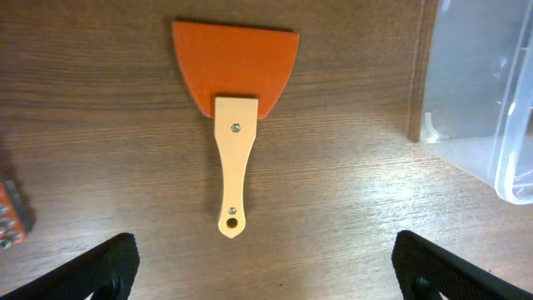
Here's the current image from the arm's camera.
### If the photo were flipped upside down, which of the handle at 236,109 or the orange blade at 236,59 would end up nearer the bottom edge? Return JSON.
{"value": "the orange blade"}

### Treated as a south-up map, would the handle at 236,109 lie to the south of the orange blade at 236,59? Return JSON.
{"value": "no"}

